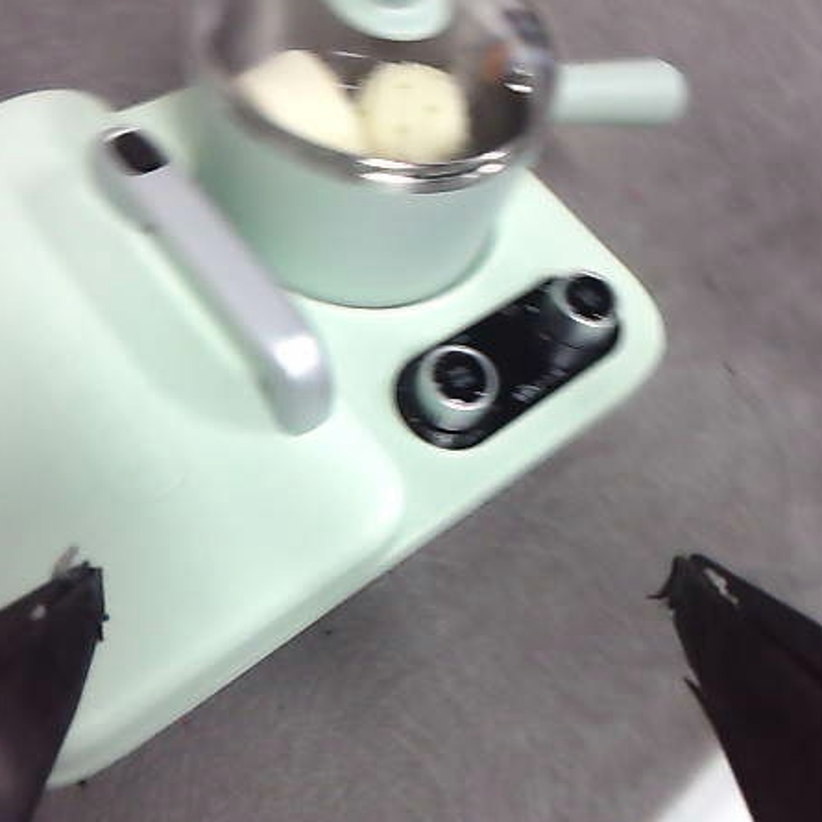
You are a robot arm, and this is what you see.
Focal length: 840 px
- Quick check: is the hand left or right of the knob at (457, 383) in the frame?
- left
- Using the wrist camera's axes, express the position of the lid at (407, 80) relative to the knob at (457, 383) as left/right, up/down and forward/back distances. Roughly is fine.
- left by 0.02 meters; up by 0.13 meters; back by 0.01 meters
